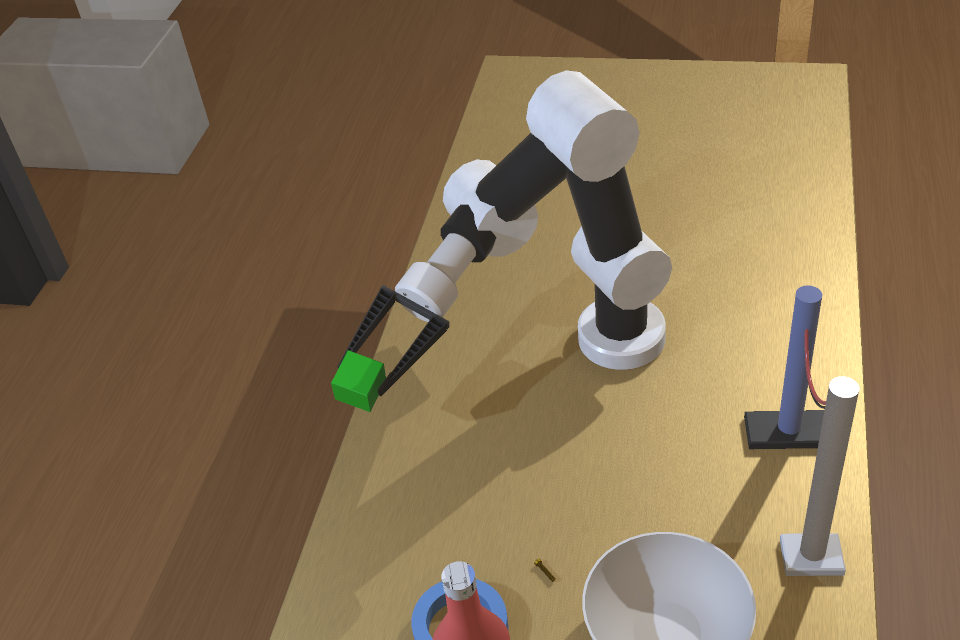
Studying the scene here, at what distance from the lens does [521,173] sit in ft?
4.599

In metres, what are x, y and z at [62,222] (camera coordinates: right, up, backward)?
(-1.113, 0.260, -2.997)

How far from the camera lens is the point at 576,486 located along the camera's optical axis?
1437 millimetres

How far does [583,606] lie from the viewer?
4.066 ft

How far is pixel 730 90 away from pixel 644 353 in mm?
716

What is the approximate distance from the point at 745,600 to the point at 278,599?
43.01 inches

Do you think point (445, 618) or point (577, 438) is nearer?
point (445, 618)

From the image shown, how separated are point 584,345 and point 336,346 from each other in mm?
1081

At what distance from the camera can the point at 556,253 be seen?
1.769 metres

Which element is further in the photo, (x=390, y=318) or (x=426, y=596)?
(x=390, y=318)

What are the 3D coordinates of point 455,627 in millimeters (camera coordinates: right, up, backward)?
(-23, -284, -1039)

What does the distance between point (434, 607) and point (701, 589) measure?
1.017 feet

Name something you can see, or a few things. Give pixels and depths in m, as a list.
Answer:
- block [358,381]: 1.386 m

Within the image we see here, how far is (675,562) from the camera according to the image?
130.9cm

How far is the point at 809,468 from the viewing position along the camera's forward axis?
56.04 inches

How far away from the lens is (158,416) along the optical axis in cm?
245.0

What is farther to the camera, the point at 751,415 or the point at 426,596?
the point at 751,415

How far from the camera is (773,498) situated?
4.579 feet
